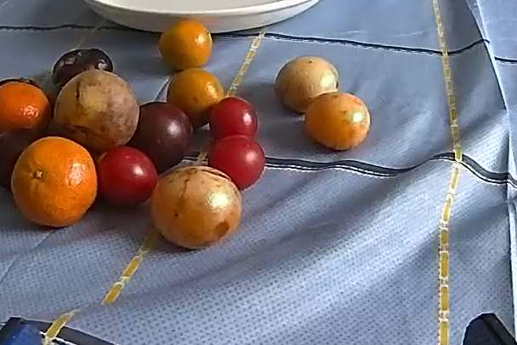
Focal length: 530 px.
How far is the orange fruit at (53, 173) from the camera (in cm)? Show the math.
True size ≈ 4.6 cm
Edges: (53, 136), (53, 227)
Size in pixels = 227 - 136 = 91 px
Depth = focal length × true size / size in pixels = 530 × 4.6 / 91 = 26.8 cm
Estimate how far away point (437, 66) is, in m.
0.401
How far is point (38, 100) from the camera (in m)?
0.316
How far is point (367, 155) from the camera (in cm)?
31.4
